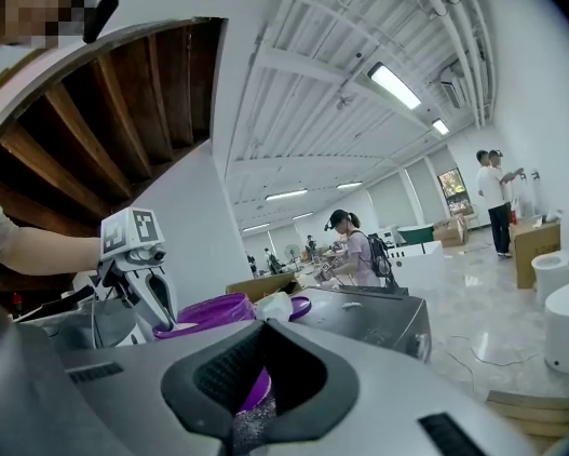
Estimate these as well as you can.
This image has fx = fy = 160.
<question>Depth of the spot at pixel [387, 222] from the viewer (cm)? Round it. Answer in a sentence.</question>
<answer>The depth at the spot at pixel [387, 222] is 470 centimetres.</answer>
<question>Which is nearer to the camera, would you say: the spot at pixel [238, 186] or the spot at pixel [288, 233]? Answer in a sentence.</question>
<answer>Of the spot at pixel [238, 186] and the spot at pixel [288, 233], the shallower in depth is the spot at pixel [238, 186].</answer>
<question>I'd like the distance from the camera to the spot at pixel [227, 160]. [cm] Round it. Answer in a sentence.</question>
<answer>The spot at pixel [227, 160] appears at a camera distance of 201 centimetres.</answer>
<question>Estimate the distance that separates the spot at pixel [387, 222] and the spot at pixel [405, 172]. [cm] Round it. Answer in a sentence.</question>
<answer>Measured point to point, the spot at pixel [387, 222] and the spot at pixel [405, 172] are 161 centimetres apart.</answer>
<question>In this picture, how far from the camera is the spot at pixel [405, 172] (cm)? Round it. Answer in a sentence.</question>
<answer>The camera is separated from the spot at pixel [405, 172] by 424 centimetres.</answer>
